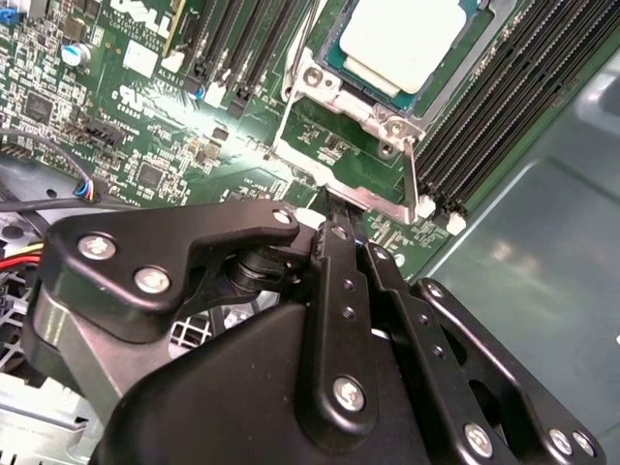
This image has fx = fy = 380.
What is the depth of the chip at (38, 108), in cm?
18.2
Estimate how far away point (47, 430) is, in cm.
18.0
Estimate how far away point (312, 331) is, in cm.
7.6
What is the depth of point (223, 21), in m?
0.163
